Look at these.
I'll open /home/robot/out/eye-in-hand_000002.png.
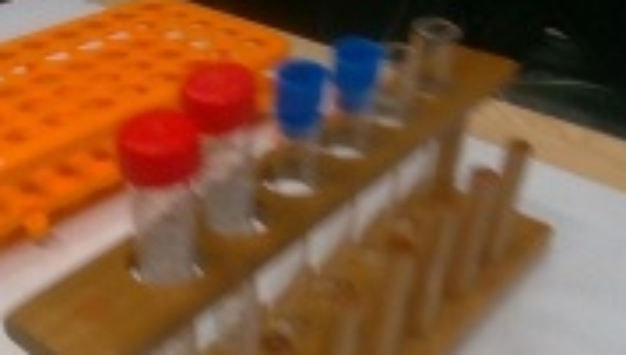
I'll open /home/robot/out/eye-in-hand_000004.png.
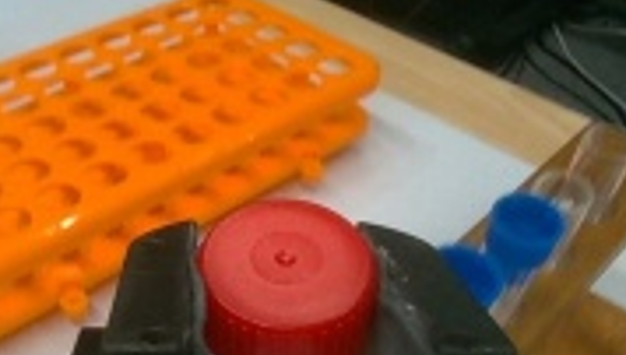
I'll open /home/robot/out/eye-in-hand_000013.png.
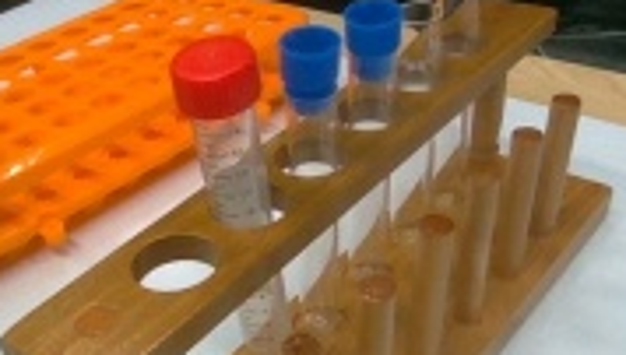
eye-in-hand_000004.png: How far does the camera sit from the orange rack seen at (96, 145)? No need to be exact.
Approx. 31 centimeters.
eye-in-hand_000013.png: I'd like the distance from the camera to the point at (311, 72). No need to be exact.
Approx. 20 centimeters.
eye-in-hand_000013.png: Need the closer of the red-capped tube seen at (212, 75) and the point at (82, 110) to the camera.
The red-capped tube seen at (212, 75).
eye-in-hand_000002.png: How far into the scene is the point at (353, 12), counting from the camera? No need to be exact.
Approx. 169 centimeters.
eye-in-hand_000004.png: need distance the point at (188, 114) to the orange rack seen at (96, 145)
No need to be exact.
Approx. 4 centimeters.
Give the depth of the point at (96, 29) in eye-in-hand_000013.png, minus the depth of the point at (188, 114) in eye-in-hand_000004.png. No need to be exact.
10 centimeters.
